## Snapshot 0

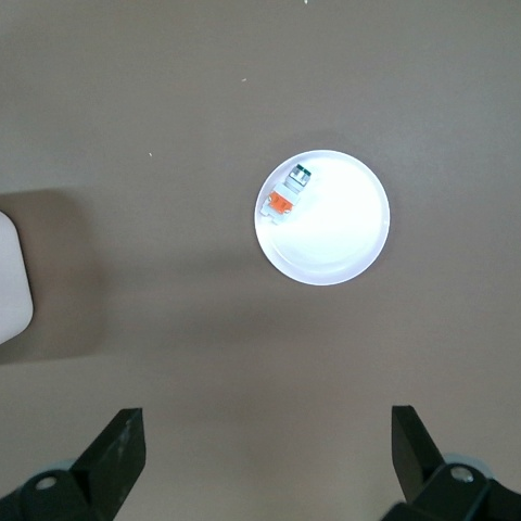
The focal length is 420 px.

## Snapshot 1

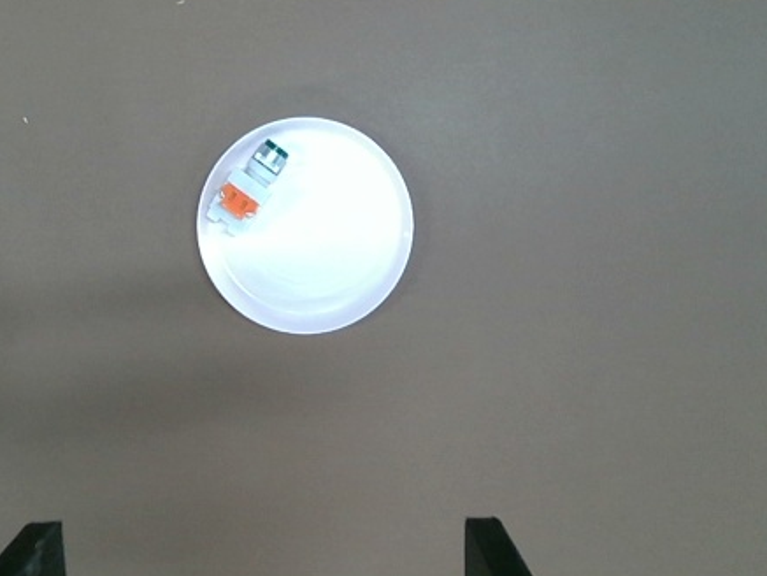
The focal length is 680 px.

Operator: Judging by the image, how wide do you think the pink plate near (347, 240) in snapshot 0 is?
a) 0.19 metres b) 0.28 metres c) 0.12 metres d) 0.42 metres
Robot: a) 0.19 metres
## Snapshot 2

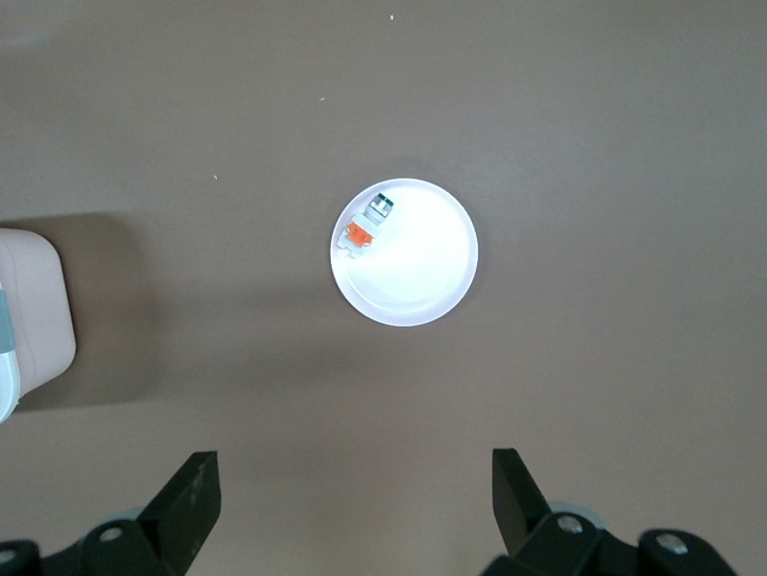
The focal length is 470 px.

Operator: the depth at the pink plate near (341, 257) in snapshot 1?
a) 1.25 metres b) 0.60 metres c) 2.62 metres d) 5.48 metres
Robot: b) 0.60 metres
